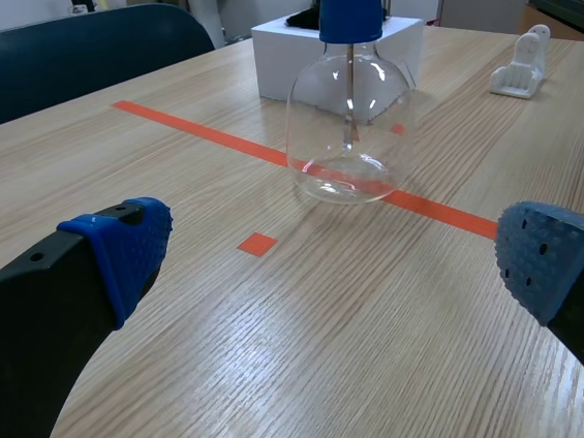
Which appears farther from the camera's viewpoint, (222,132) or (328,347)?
(222,132)

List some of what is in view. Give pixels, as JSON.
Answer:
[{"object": "glass flask", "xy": [351, 122]}]

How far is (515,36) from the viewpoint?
658 millimetres

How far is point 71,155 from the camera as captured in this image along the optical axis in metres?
0.386

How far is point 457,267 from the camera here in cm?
24.1

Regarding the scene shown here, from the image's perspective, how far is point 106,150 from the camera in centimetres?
39.2

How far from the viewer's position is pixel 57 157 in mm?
385

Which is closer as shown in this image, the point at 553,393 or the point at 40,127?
the point at 553,393

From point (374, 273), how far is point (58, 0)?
206.2 cm

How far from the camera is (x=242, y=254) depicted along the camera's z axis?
0.260 m

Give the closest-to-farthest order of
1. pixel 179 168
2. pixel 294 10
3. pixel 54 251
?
pixel 54 251 → pixel 179 168 → pixel 294 10

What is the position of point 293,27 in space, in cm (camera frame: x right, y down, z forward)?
(0.1, -20.8, 44.1)

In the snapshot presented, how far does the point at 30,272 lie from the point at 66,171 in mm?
339

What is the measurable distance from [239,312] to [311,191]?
0.340 feet

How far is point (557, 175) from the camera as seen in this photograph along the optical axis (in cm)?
31.7

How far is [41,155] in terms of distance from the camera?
39.1 centimetres

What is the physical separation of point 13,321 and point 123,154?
1.141 feet

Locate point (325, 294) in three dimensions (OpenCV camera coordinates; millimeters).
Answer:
(19, 43, 229)
